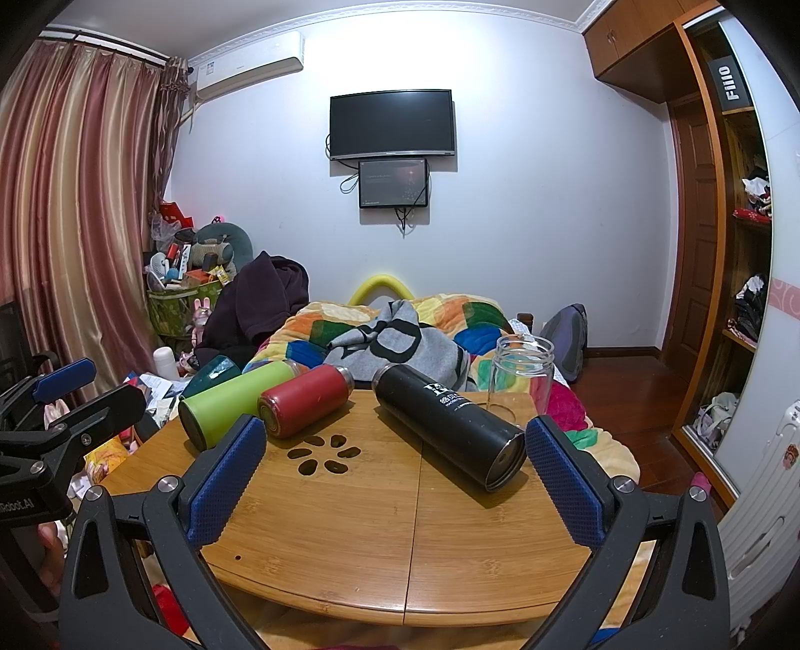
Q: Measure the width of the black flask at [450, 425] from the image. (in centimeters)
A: The black flask at [450, 425] has a width of 5.9 centimeters.
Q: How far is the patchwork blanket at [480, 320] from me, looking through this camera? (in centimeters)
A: The patchwork blanket at [480, 320] has a depth from the camera of 98.9 centimeters.
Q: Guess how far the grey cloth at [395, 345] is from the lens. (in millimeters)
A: From the lens, the grey cloth at [395, 345] is about 689 millimeters away.
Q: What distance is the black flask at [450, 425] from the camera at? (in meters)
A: The z-distance from the camera to the black flask at [450, 425] is 0.282 meters.
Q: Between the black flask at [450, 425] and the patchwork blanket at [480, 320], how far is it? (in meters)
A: The black flask at [450, 425] lies at a distance from the patchwork blanket at [480, 320] of about 0.756 meters.
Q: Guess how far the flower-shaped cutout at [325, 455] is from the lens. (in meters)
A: The flower-shaped cutout at [325, 455] is at a depth of 0.317 meters.
